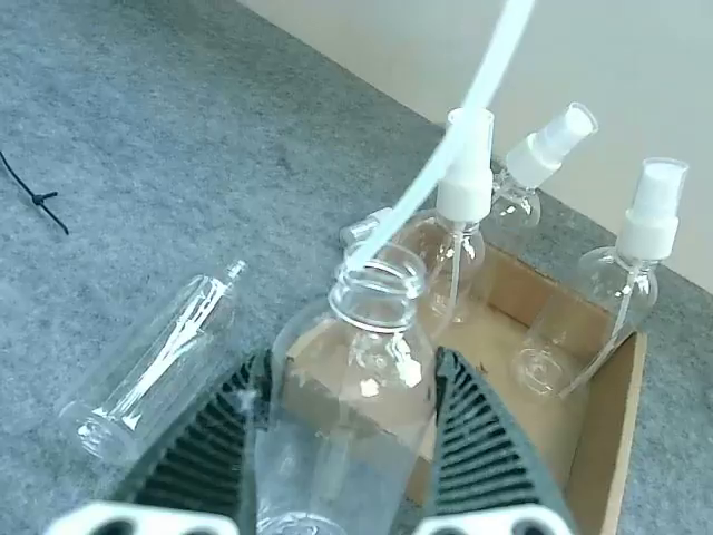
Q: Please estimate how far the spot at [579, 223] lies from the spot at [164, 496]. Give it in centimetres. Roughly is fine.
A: 43
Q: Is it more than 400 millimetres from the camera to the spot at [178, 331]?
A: No.
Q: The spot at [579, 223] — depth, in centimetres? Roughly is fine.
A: 44
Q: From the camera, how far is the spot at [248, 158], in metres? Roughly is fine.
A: 0.38
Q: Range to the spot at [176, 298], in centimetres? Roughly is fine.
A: 27
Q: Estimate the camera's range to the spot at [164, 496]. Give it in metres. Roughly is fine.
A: 0.08
